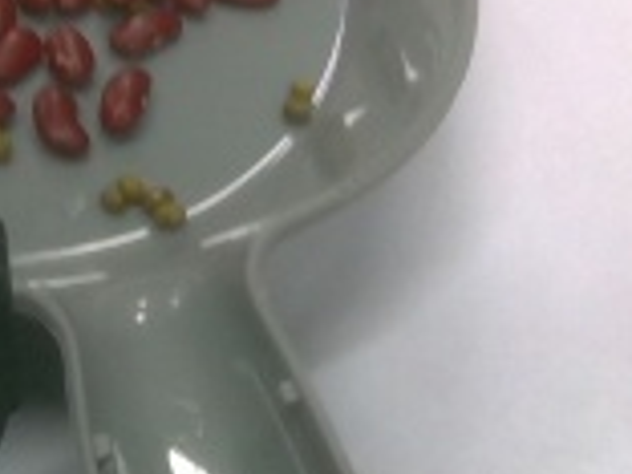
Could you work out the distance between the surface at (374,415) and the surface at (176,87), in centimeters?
7.6cm
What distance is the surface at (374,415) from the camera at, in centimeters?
14.5cm
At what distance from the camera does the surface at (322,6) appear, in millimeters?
197mm
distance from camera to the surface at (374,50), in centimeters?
19.1cm
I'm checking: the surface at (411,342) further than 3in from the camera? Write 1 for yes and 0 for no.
1
